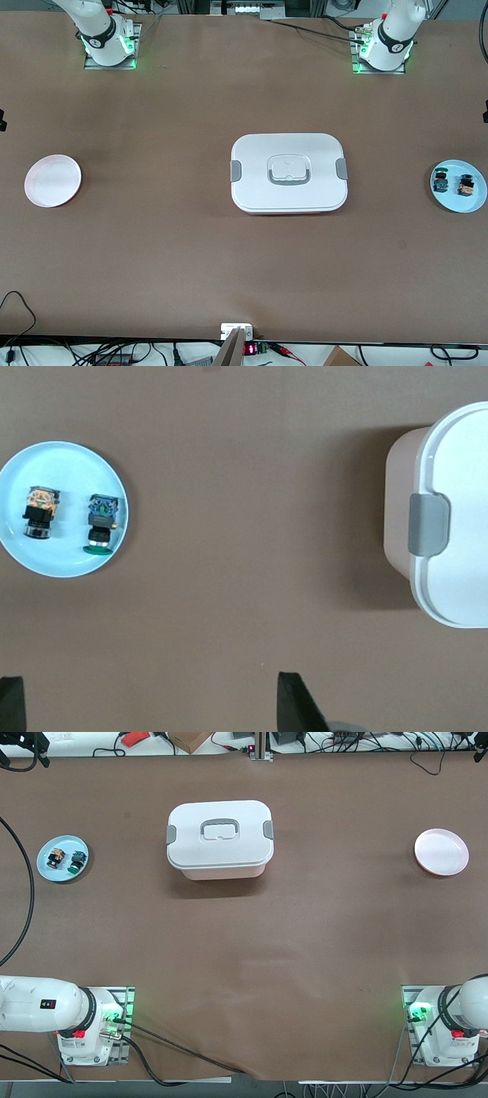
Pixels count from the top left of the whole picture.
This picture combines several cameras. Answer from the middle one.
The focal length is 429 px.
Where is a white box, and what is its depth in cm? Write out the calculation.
Position in the image: (476, 528)
Edges: (457, 409), (457, 627)
Size in the image = 627 − 409 = 218 px
Physical size ≈ 22.7 cm
Depth = focal length × physical size ÷ size in the image = 429 × 22.7 ÷ 218 = 44.7 cm
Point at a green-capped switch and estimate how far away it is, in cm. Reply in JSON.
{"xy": [101, 524], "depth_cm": 56.2}
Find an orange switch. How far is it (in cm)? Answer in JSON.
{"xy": [42, 510], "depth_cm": 55.9}
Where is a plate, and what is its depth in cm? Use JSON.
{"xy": [62, 468], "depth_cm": 57.6}
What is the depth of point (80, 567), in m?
0.59
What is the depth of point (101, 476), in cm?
57.6
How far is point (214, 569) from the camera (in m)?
0.60
